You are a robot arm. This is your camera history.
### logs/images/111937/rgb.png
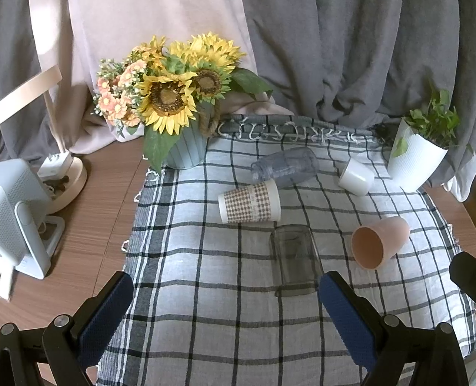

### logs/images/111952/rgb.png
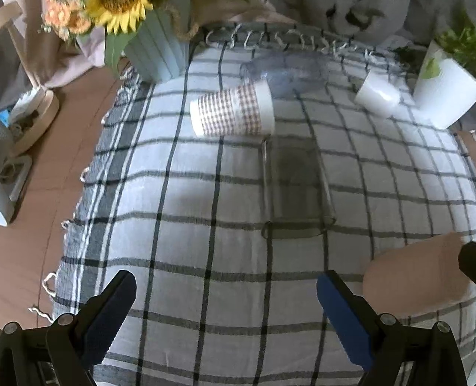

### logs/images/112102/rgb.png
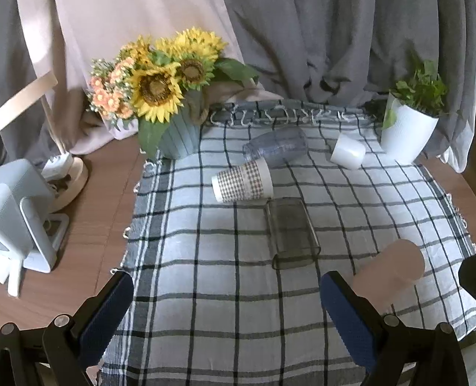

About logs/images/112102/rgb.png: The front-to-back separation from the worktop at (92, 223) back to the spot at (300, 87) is 14 centimetres.
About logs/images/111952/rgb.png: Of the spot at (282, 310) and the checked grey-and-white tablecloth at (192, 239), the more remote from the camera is the checked grey-and-white tablecloth at (192, 239).
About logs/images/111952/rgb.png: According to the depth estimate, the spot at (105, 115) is 33 centimetres from the camera.
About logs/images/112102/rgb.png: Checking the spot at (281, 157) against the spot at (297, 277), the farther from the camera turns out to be the spot at (281, 157).
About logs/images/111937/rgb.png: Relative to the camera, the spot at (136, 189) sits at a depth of 45 centimetres.
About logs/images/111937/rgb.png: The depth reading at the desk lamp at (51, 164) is 42 centimetres.
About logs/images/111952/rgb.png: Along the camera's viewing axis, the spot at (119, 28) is 19 centimetres out.
